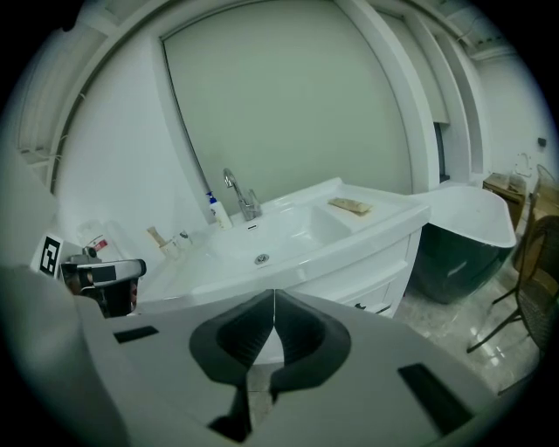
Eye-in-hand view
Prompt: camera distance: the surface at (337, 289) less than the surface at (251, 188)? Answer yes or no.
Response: yes

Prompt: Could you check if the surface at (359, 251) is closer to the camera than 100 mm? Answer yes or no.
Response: no

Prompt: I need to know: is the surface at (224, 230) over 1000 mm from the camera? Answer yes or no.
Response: no

